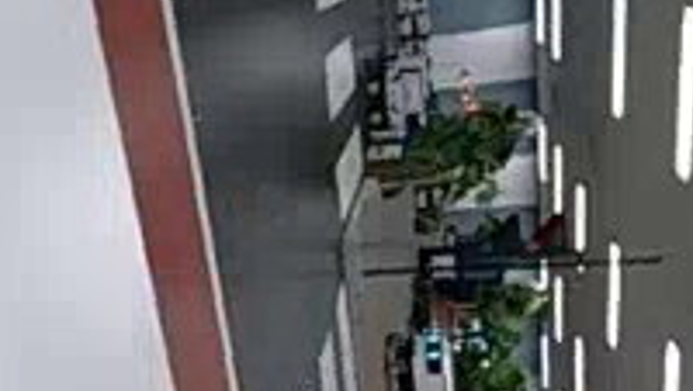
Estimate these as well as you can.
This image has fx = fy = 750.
From the camera's point of view, which is nearer: pixel [22, 382] or pixel [372, 216]?
Answer: Pixel [22, 382].
pixel [154, 46] vs pixel [372, 212], which is further away
Answer: Pixel [372, 212].
closer one? pixel [171, 60] / pixel [102, 212]
Answer: Pixel [102, 212].
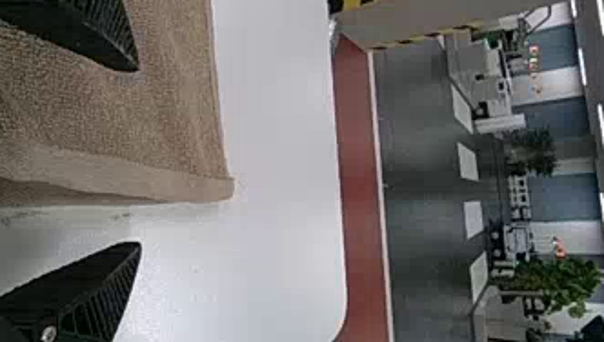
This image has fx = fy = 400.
From the camera's point of view, which is nearer: pixel [352, 215] or pixel [39, 259]?
Answer: Pixel [39, 259].
pixel [375, 82] vs pixel [473, 301], which is further away
Answer: Pixel [473, 301].
closer one? pixel [468, 184] / pixel [577, 273]
Answer: Pixel [468, 184].
